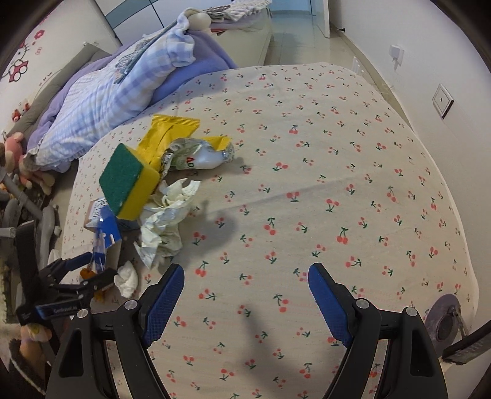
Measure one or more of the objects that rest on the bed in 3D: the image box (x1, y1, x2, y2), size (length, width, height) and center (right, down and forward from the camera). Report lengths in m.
crumpled white paper: [134, 178, 201, 269]; [0.098, 0.052, 0.061]; [-0.082, 0.022, 0.189] m

